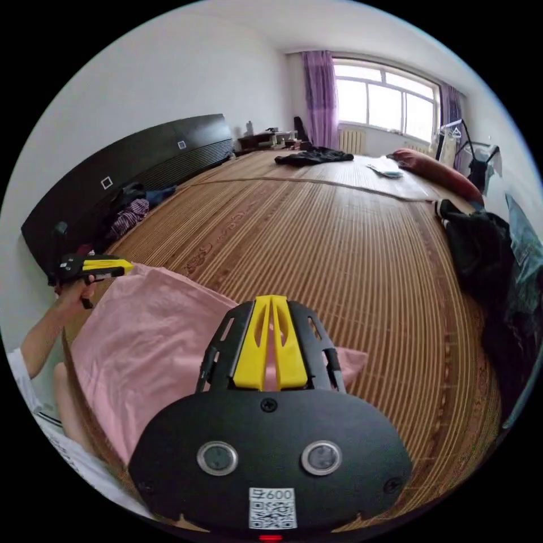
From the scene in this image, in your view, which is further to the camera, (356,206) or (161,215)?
(161,215)

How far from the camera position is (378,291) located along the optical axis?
0.421 m

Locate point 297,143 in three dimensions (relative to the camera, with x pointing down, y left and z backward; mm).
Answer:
(-3522, -745, -3223)

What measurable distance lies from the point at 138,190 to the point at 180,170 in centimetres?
92.4

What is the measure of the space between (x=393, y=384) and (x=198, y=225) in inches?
39.70

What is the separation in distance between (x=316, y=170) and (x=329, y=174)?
0.506 feet

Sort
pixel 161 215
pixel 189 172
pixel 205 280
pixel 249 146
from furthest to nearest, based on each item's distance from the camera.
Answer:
pixel 249 146 → pixel 189 172 → pixel 161 215 → pixel 205 280

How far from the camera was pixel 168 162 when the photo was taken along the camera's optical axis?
166.7 centimetres

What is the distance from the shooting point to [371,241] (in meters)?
0.549

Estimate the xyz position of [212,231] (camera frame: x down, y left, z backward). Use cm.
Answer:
(-23.1, 26.7, -71.4)

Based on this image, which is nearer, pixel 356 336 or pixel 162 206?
pixel 356 336

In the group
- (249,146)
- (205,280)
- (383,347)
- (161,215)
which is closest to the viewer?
(383,347)

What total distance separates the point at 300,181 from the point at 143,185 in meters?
1.781

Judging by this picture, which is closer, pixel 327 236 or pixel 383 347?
pixel 383 347

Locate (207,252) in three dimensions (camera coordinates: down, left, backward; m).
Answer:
(-0.112, 0.247, -0.615)

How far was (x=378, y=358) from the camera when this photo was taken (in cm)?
30.8

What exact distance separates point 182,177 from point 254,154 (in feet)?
4.356

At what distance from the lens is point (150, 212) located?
1162mm

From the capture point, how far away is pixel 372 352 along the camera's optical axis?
321mm

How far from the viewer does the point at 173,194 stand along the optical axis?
1349mm

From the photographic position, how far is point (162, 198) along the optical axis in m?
1.345

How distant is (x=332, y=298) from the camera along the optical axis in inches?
16.76

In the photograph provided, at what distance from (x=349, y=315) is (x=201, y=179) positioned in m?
1.923
